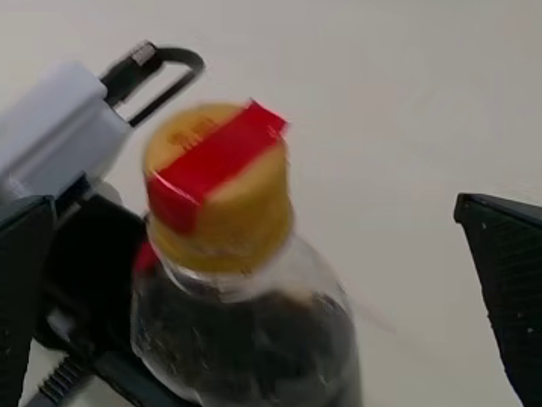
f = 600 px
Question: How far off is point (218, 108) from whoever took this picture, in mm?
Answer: It's 128mm away.

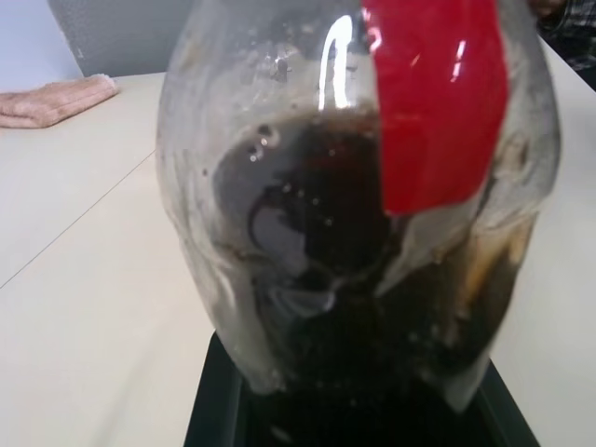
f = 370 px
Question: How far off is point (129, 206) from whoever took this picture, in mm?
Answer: It's 318mm away.

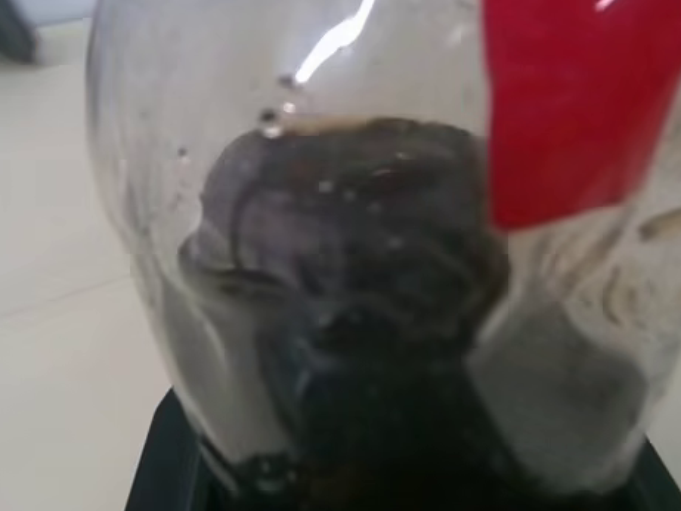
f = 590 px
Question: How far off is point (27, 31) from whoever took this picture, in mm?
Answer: It's 428mm away.

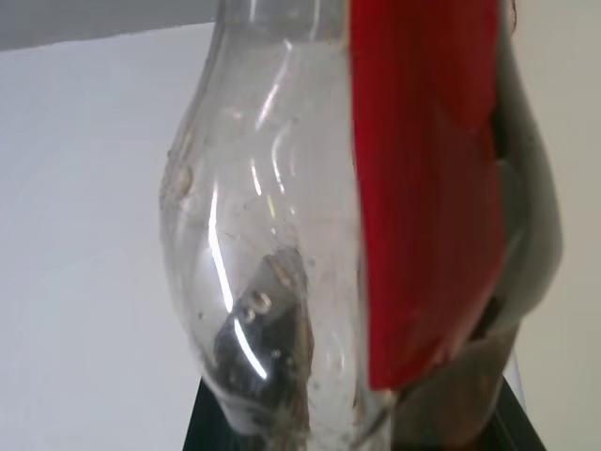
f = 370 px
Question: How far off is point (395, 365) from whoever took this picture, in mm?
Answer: It's 107mm away.

